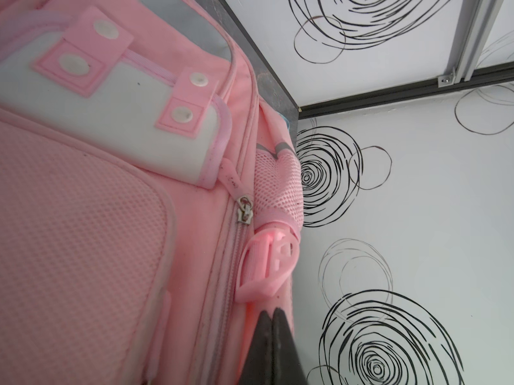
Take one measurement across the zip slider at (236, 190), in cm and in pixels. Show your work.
Actual size ≈ 4.2 cm
Edge pixels: (222, 159), (251, 220)
Size in the image = √((251 - 222)² + (220 - 159)²) = 68 px
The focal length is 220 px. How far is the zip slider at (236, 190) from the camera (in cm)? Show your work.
Depth = focal length · actual size / size in the image = 220 · 4.2 / 68 = 13.6 cm
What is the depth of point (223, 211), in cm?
12.6
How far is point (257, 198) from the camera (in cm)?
13.6
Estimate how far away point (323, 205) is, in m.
0.658
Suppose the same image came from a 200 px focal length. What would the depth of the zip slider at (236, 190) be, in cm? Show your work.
Depth = focal length · actual size / size in the image = 200 · 4.2 / 68 = 12.4 cm
